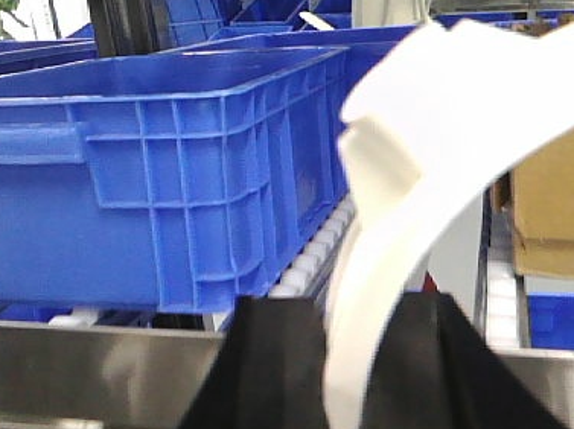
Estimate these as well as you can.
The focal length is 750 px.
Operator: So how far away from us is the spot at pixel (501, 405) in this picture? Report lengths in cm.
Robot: 8.6cm.
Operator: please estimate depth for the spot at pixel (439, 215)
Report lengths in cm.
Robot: 9.3cm.
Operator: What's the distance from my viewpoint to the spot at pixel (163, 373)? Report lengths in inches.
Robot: 19.6in.
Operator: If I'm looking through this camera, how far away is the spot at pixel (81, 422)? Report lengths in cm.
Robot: 52.7cm.
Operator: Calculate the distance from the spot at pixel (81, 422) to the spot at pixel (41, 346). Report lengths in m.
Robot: 0.058m.
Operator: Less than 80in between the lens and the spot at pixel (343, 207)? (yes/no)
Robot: Yes.
